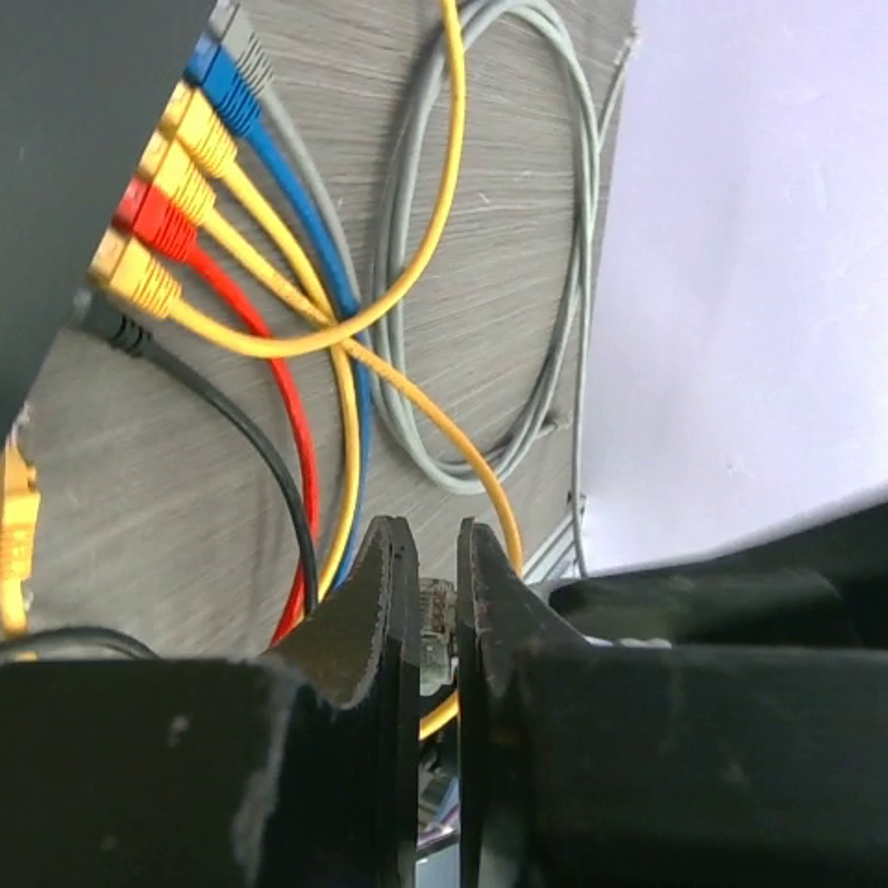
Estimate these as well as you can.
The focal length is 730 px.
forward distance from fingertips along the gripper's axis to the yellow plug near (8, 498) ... 1.8 cm
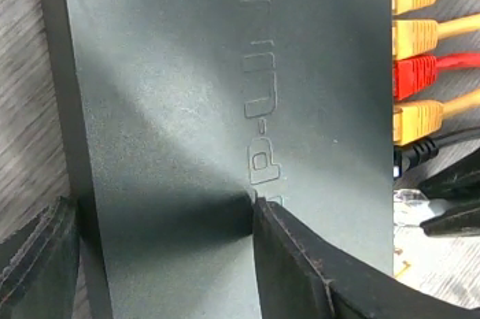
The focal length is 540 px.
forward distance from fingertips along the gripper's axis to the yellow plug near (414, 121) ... 4.2 cm
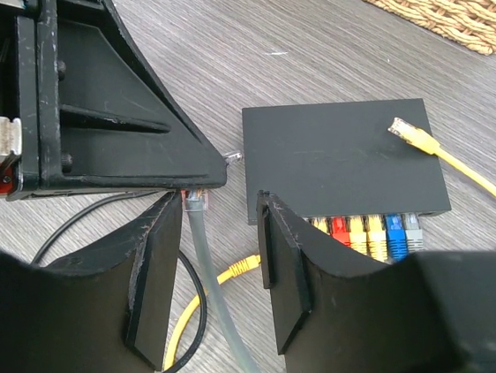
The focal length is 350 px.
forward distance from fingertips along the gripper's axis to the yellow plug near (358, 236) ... 4.6 cm
